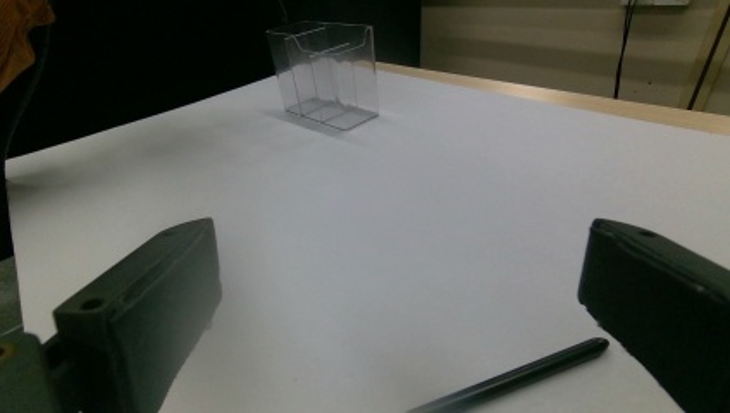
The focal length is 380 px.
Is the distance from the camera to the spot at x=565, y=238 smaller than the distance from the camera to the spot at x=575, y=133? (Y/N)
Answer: Y
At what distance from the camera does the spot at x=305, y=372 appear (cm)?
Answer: About 19.0 cm
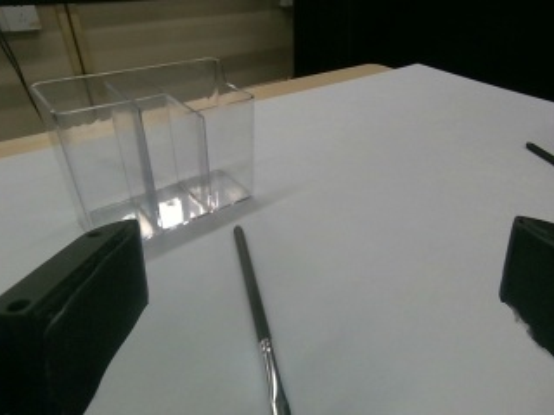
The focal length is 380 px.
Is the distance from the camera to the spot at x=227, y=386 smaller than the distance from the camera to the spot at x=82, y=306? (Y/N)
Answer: N
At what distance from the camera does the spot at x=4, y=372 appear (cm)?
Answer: About 5.7 cm
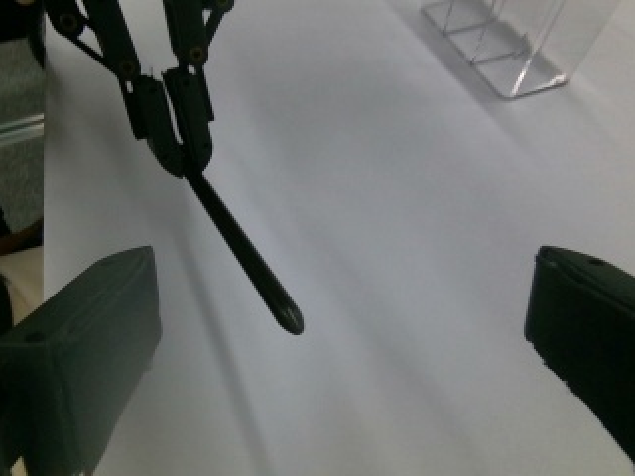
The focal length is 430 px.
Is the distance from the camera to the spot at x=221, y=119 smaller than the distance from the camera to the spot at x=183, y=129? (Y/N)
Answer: N
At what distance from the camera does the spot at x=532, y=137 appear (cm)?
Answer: About 28.8 cm
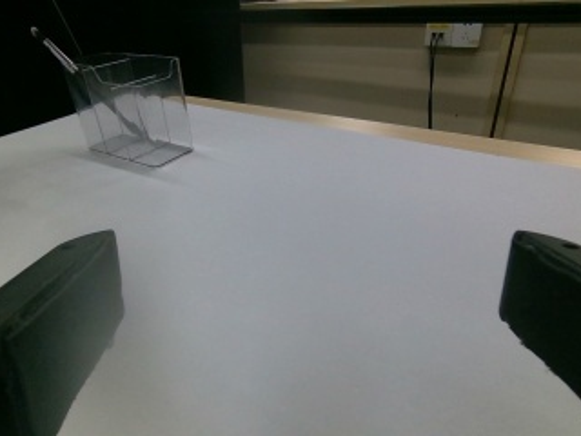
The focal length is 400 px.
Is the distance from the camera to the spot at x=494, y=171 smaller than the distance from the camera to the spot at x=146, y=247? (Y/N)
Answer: N
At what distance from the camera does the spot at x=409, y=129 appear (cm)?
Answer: About 52.3 cm
